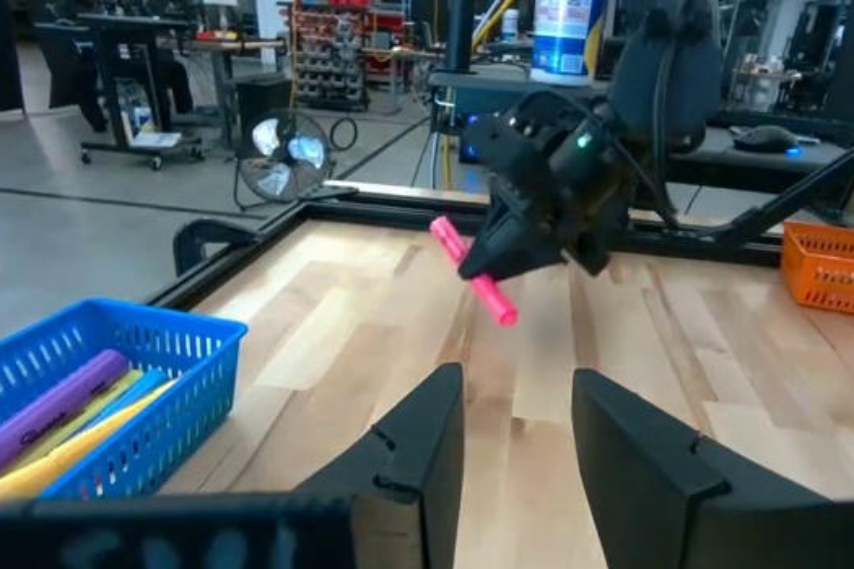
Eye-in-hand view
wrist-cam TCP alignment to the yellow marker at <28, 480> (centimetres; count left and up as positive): +21, -10
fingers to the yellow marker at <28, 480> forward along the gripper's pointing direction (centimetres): 9
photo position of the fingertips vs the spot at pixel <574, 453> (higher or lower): higher
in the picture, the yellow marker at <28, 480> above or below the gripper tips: below
